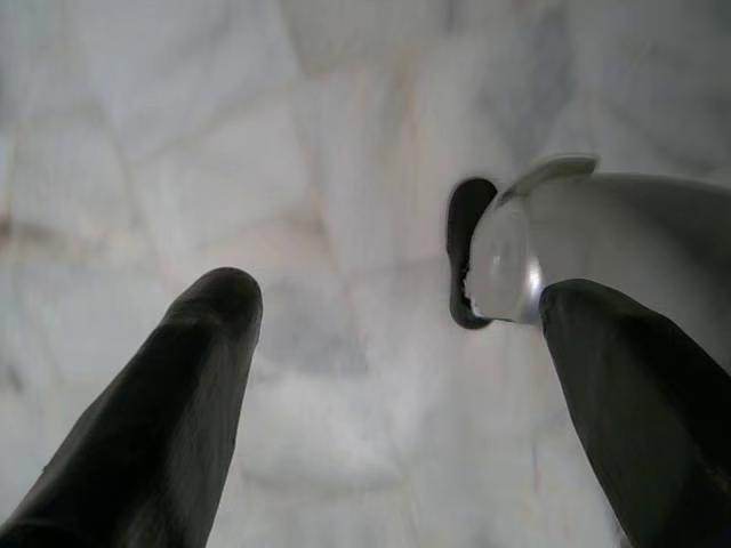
[INFO] nearer the camera, the spot at pixel <651, 316> or the spot at pixel <93, 66>: spot at pixel <651, 316>
[INFO] 3D distance between the spot at pixel <490, 478> and the spot at pixel <93, 66> (cm): 74.7
[INFO] estimated depth of the spot at pixel <152, 137> (cm): 60.3
[INFO] the spot at pixel <457, 451> distance from lens (cm): 61.3
[INFO] depth reading for the spot at pixel <344, 404> (cm): 62.3
[INFO] sensor-to-spot at pixel <530, 525> distance (cm): 62.0
